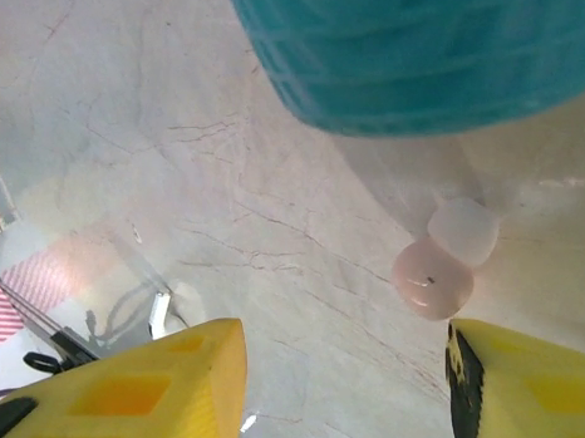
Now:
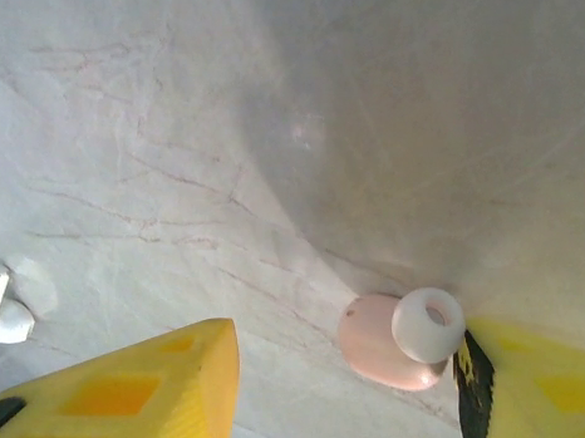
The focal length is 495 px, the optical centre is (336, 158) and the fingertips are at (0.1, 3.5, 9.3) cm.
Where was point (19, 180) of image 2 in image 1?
[171, 221]
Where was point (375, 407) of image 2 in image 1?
[442, 421]
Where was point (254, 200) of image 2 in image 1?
[321, 235]
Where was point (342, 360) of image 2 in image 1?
[407, 374]
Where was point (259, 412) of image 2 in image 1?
[353, 420]
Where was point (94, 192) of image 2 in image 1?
[218, 230]
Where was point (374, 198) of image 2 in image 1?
[403, 234]
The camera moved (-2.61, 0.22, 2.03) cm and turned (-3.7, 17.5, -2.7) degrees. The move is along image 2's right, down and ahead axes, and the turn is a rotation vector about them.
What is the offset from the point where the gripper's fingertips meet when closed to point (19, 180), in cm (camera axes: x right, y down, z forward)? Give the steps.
In image 1: (171, 221)
Lens distortion: small
Without the rotation = (171, 221) rotated by (3.7, -17.5, 2.7) degrees = (-24, 183)
Disparity in x = -24 - 19 = -43 px
Pixels from centre = -24 - 336 = -360 px
Depth = (focal length × move right - pixels from centre × move ahead) / disparity = (495 × (-2.61) - (-360) × 2.03) / (-43) = (-1291.95 - (-730.8)) / (-43) = -561.15 / (-43) = 13.0 cm
Right of the camera = (x - centre x) × depth / focal length = (19 - 336) × 13.0 / 495 = -8.3 cm
Down from the camera = (y - centre y) × depth / focal length = (180 - 158) × 13.0 / 495 = 0.6 cm
Offset = (right, down, depth) - fingertips = (-8.3, 0.6, 13.0) - (0.1, 3.5, 9.3) = (-8.4, -2.9, 3.7) cm
Between the fingers? no
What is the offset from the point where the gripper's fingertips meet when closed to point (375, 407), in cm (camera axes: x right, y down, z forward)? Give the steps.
In image 1: (442, 421)
Lens distortion: small
Without the rotation = (442, 421) rotated by (3.7, -17.5, 2.7) degrees = (277, 379)
Disparity in x = 277 - 375 = -98 px
Pixels from centre = 277 - 336 = -59 px
Depth = (focal length × move right - pixels from centre × move ahead) / disparity = (495 × (-2.61) - (-59) × 2.03) / (-98) = (-1291.95 - (-119.77)) / (-98) = -1172.18 / (-98) = 12.0 cm
Right of the camera = (x - centre x) × depth / focal length = (375 - 336) × 12.0 / 495 = 0.9 cm
Down from the camera = (y - centre y) × depth / focal length = (407 - 158) × 12.0 / 495 = 6.0 cm
Offset = (right, down, depth) - fingertips = (0.9, 6.0, 12.0) - (0.1, 3.5, 9.3) = (0.8, 2.5, 2.7) cm
Between the fingers? no
